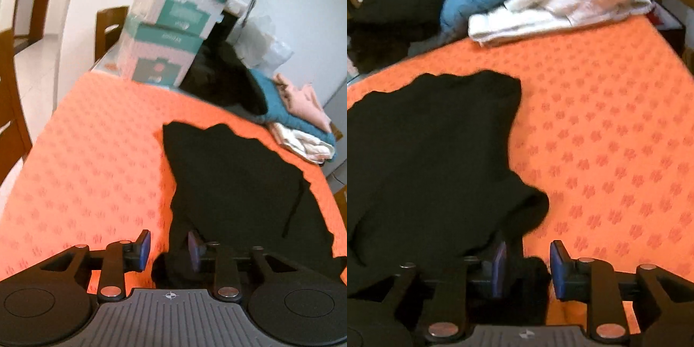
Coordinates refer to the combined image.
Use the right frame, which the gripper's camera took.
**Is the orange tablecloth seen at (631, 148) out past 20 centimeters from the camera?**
Yes.

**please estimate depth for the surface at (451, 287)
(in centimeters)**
8 centimeters.

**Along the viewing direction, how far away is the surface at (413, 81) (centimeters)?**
41 centimeters.

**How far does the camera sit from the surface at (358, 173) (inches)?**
13 inches.

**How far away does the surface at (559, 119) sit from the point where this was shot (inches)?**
12 inches.

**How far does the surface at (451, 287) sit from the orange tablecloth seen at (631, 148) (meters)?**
0.23 meters.

